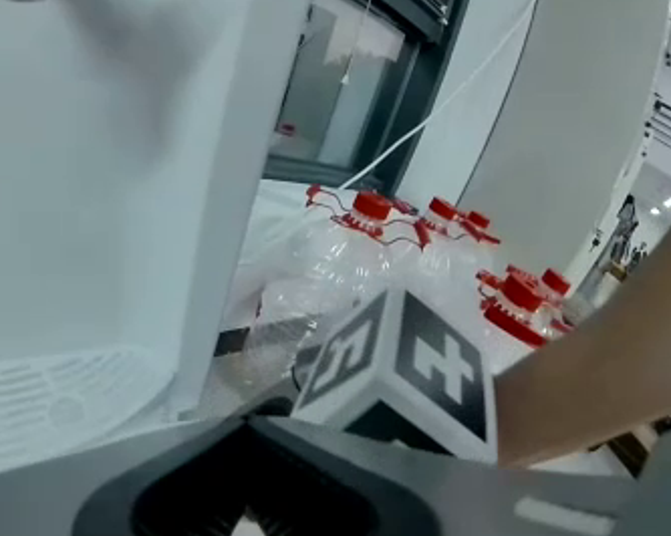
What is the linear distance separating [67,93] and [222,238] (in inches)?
3.61

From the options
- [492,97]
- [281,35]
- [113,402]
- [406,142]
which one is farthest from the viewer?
[406,142]

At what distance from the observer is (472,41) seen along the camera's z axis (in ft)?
3.16

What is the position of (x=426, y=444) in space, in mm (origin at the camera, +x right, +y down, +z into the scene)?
(34, 61, 100)

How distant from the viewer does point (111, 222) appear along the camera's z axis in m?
0.11

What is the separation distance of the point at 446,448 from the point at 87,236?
16.9cm

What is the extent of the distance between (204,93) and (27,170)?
0.08 meters

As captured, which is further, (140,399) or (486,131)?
(486,131)

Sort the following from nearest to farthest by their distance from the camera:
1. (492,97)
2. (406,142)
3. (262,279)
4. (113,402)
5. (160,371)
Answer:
(113,402), (160,371), (262,279), (492,97), (406,142)

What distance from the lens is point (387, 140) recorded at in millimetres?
1225

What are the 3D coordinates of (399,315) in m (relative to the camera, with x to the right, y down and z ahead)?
(0.028, 0.020, 0.132)

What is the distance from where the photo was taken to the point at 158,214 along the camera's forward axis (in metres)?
0.12

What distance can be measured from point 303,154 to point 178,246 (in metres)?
1.07

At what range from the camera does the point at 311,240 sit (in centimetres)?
54.0

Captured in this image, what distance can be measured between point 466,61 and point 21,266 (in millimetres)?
1331

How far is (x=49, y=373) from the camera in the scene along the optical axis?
11.5 centimetres

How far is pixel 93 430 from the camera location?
114mm

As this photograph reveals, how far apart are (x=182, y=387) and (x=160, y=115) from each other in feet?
0.55

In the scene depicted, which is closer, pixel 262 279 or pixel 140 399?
pixel 140 399

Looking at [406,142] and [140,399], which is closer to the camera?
[140,399]

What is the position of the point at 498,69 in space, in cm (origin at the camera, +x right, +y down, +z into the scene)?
(58.6, -65.6, 92.8)

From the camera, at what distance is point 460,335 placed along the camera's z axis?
0.15 m

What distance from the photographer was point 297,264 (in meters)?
0.59
